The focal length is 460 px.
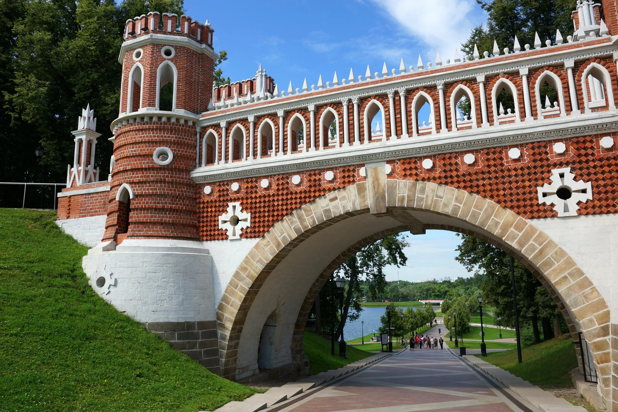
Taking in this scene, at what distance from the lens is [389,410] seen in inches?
351

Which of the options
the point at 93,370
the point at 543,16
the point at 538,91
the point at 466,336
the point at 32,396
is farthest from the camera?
the point at 466,336

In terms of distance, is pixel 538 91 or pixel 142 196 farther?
pixel 142 196

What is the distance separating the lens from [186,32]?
1248 cm

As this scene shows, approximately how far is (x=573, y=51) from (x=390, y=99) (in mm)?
3637

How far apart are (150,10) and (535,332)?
77.5 feet

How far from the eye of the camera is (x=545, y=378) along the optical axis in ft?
39.6

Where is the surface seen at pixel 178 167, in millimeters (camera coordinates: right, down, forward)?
(-3445, -1013, 11984)

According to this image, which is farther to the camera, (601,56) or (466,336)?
(466,336)

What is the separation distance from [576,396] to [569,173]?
454 centimetres

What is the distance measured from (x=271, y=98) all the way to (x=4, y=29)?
18.5 m

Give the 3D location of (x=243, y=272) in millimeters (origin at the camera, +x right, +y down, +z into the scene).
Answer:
(-1609, 1618, 11150)

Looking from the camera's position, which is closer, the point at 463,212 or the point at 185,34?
the point at 463,212

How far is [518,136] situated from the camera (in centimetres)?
901

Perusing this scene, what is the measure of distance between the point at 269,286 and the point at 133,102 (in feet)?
21.2

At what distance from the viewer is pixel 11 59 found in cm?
2184

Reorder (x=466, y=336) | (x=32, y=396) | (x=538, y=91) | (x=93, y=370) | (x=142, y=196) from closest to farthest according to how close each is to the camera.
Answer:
1. (x=32, y=396)
2. (x=93, y=370)
3. (x=538, y=91)
4. (x=142, y=196)
5. (x=466, y=336)

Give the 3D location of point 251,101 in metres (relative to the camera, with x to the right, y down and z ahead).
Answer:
(-1.55, -2.83, 12.30)

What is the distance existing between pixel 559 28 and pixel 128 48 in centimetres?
1619

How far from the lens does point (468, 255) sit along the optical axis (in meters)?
20.3

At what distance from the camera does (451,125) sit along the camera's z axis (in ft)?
32.7

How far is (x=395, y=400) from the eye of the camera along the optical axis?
32.9 feet

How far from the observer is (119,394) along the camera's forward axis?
24.7 ft
